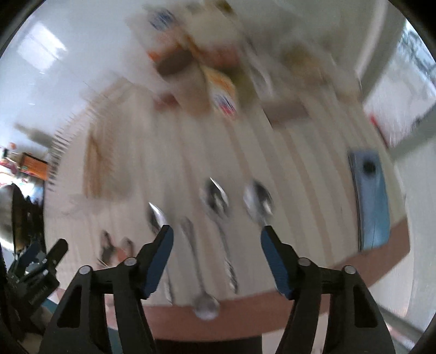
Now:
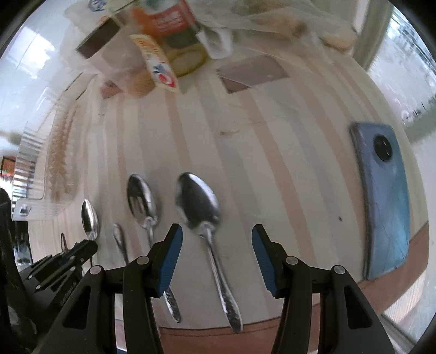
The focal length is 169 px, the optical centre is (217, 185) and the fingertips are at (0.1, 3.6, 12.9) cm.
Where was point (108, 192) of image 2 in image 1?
[175, 194]
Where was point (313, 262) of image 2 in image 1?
[328, 242]
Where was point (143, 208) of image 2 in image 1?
[222, 208]
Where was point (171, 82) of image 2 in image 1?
[231, 112]
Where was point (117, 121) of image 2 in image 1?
[178, 136]
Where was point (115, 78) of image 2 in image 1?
[180, 98]
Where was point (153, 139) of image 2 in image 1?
[218, 155]
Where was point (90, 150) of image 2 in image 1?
[148, 157]
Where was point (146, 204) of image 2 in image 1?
[225, 205]
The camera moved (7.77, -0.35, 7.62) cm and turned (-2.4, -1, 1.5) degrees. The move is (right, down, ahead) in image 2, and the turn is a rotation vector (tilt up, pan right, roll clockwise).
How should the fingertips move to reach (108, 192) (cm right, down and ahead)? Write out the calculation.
Match in image 1: (175, 194)
Lens distortion: too large to triangulate
Depth ≈ 18.4 cm
Right of the camera ≈ -14.0 cm
Down from the camera ≈ 0.8 cm
From the fingertips = (right, down, depth) − fingertips = (-14.0, 0.8, 18.4) − (0.1, 3.6, 12.9) = (-14.1, -2.8, 5.5) cm
Is that point where the fingertips would close? no
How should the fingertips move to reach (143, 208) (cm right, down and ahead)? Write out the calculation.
Match in image 1: (222, 208)
Lens distortion: too large to triangulate
Depth ≈ 15.4 cm
Right of the camera ≈ -7.3 cm
Down from the camera ≈ 2.3 cm
From the fingertips = (right, down, depth) − fingertips = (-7.3, 2.3, 15.4) − (0.1, 3.6, 12.9) = (-7.4, -1.3, 2.5) cm
Is that point where the fingertips would close? no
